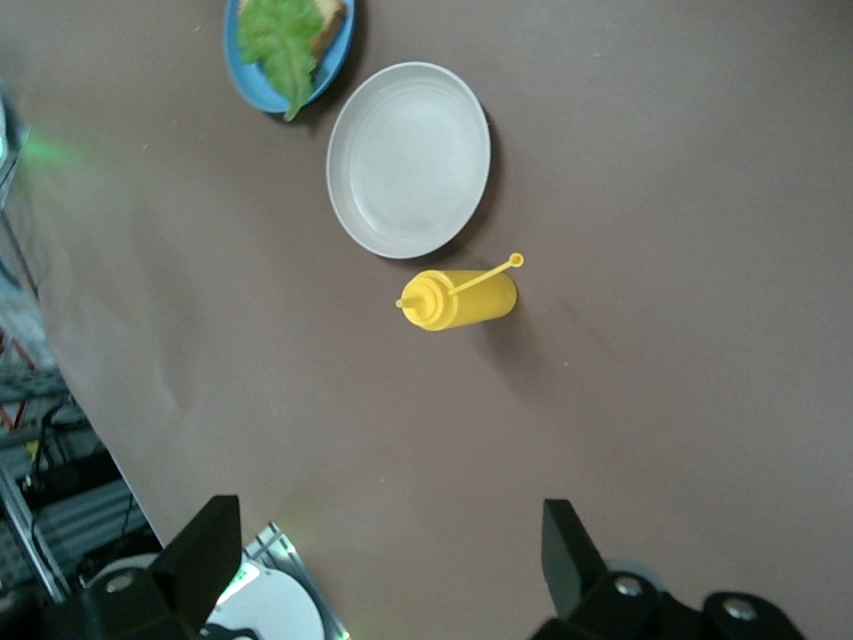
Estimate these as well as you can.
Operator: Tell me the along-axis distance from the gripper's tips to the yellow squeeze bottle. In inches, please.
Robot: 9.0 inches.
Operator: Relative to my gripper, is the yellow squeeze bottle on the left or the right?
Robot: Right.
Operator: which way in the cam pic up or down so the jaws face the yellow squeeze bottle
Robot: Up.
